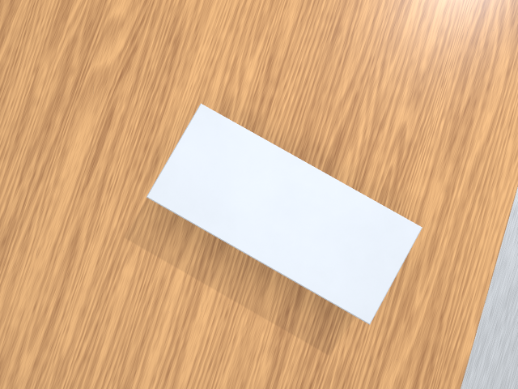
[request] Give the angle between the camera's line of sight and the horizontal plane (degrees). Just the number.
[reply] 86
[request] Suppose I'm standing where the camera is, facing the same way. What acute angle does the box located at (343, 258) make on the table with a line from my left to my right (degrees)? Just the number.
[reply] 30
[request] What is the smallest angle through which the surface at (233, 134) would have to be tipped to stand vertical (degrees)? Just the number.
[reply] 90
